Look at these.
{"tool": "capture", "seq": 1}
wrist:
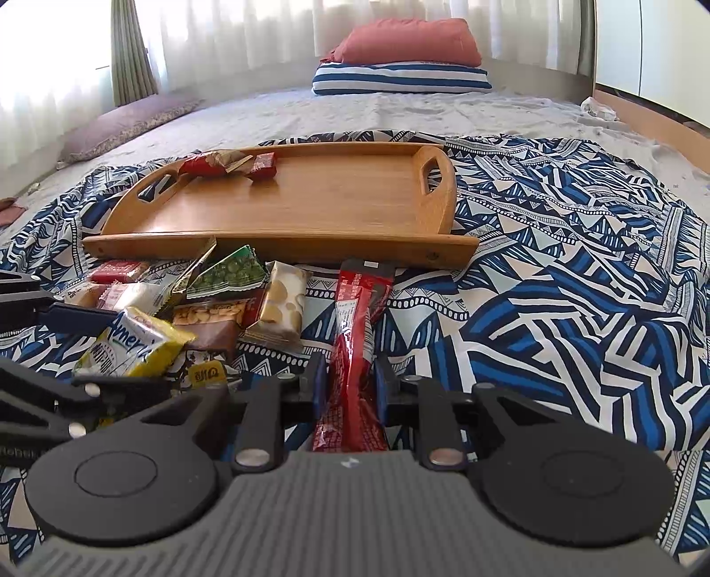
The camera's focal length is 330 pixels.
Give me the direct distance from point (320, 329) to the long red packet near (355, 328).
4.5 cm
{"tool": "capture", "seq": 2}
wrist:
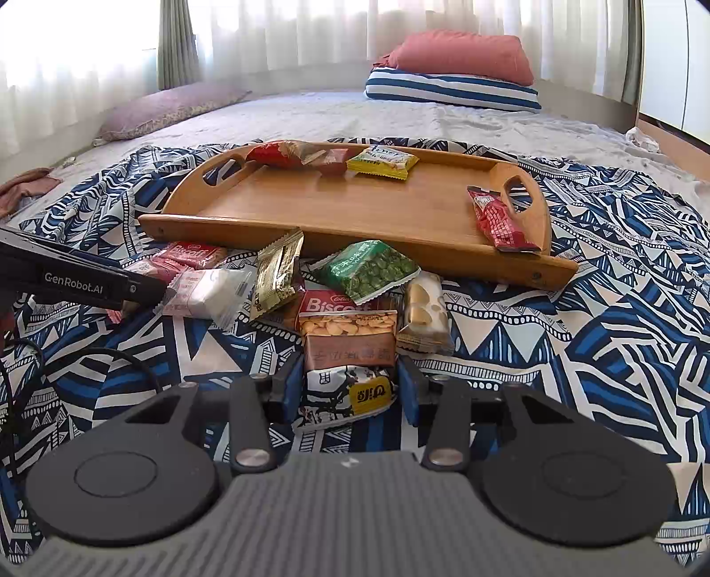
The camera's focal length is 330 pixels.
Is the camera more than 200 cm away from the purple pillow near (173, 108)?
no
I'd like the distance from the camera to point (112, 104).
104.7 cm
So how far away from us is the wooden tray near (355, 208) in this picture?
30.8 cm
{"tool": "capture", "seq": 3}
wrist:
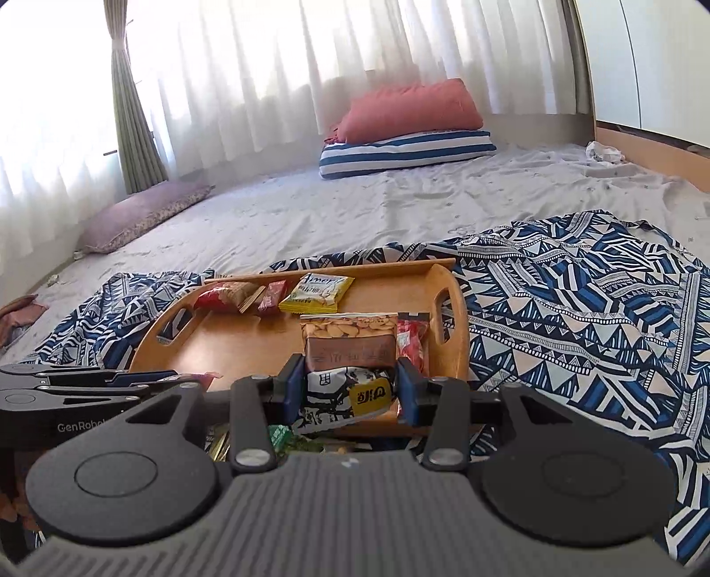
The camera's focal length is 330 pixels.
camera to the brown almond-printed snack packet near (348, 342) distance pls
15.0 cm
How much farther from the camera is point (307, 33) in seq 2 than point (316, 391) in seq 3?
112.0 cm
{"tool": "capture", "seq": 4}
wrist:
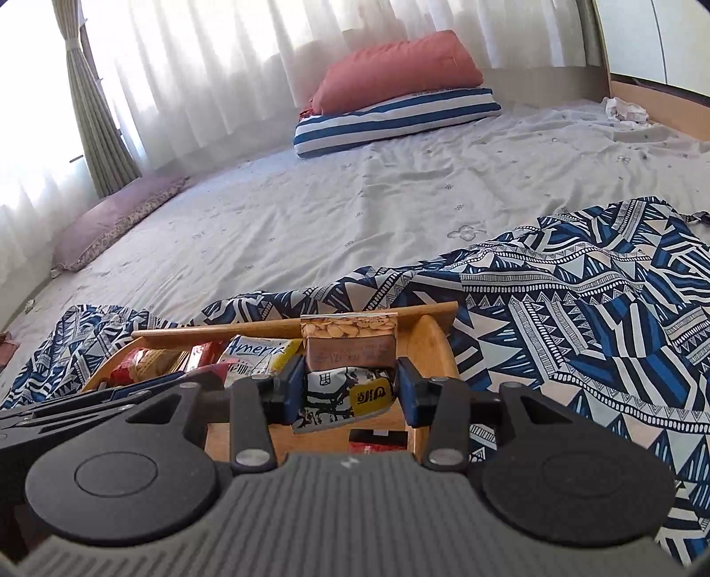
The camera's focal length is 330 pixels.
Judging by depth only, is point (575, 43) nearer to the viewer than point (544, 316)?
no
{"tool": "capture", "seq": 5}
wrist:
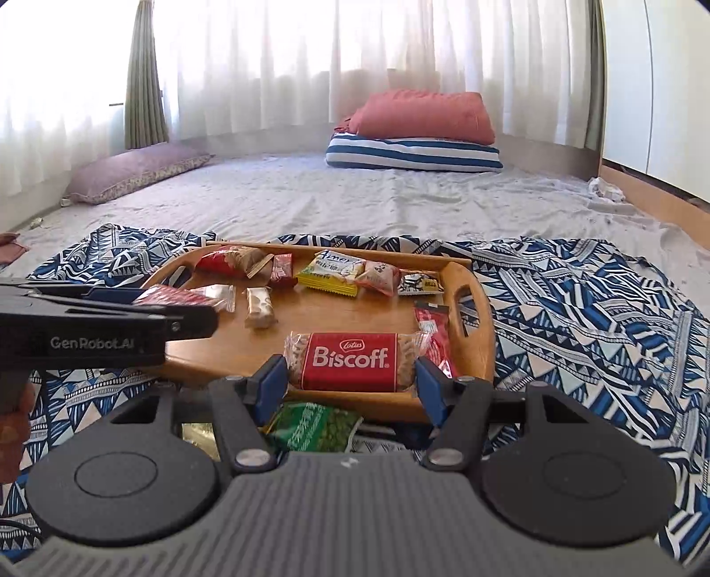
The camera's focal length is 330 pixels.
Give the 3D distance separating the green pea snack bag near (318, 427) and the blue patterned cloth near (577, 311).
33.8 cm
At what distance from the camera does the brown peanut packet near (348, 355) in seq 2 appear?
14.3 cm
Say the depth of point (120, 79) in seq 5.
113.0 cm
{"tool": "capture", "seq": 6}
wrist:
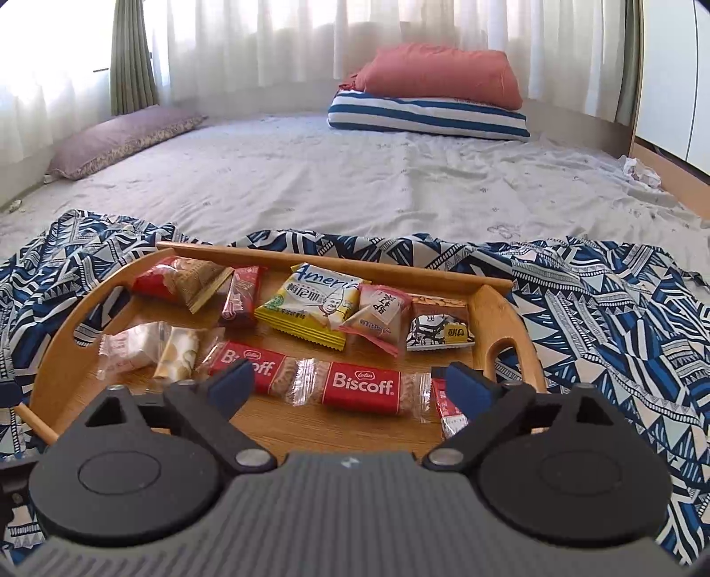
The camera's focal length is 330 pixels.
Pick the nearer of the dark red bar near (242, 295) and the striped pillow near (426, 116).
the dark red bar
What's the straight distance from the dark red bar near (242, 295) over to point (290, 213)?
20.7 cm
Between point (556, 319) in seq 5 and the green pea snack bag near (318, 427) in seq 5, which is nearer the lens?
the green pea snack bag near (318, 427) in seq 5
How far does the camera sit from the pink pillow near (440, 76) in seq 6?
86.3 cm
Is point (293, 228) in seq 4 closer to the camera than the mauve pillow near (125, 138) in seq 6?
yes
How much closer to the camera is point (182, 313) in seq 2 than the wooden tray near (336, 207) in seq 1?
11.5 cm
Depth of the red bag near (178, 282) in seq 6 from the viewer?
25.5 cm
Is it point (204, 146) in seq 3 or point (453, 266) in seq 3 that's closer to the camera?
point (453, 266) in seq 3
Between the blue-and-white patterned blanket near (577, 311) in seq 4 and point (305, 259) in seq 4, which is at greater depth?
point (305, 259) in seq 4
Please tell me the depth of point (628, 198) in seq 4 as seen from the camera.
33.5 cm
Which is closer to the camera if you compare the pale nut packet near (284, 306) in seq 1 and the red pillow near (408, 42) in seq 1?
the pale nut packet
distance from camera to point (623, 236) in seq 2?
27.8 cm
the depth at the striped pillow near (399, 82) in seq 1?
99.5 cm
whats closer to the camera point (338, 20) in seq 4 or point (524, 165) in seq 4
point (524, 165) in seq 4
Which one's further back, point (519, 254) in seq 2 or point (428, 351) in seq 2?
point (519, 254) in seq 2
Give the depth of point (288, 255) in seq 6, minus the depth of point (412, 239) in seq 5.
-14.9 cm
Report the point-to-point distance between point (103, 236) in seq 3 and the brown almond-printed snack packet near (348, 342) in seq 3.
136.1 cm
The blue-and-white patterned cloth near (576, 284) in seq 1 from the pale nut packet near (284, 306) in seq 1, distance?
21.0 cm
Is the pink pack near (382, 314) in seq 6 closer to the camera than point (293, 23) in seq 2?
yes
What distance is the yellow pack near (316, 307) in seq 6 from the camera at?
25.5 cm
